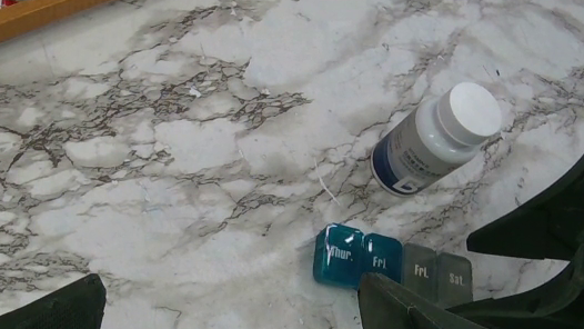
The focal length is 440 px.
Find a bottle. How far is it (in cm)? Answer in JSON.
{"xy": [444, 131], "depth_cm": 27.0}
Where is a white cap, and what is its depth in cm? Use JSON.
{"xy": [469, 111], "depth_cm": 26.3}
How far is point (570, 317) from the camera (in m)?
0.210
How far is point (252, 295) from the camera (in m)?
0.282
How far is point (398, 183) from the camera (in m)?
0.321
